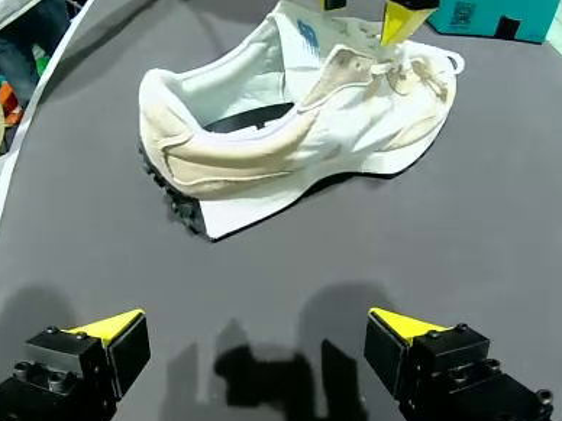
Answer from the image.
Prompt: Tell me the distance from the camera to point column 68, row 203. Answer in centimetres. Roughly is fine.
Response: 26

Prompt: Tell me the distance from the camera to point column 274, row 107. Answer in centimetres. Roughly is fine.
Response: 23

Prompt: Tell me the distance from the camera to point column 229, row 20. Answer in centimetres. Roughly is fine.
Response: 38

Prompt: Tell me the distance from the camera to point column 332, row 167. Answer in centimetres. Roughly is fine.
Response: 22

Prompt: Tell me the distance from the camera to point column 174, row 87. Answer in centimetres. Roughly is fine.
Response: 17

Prompt: Tell me the distance from the camera to point column 378, row 381. Answer in centimetres. Roughly is fine.
Response: 18

Prompt: Please compute the straight-line distance between point column 174, row 87 and point column 157, row 197. Answer in centimetres. Roughly is fine.
Response: 11

Prompt: So how far away from us is point column 157, row 197 in this picture? Answer in centimetres. Roughly is fine.
Response: 25

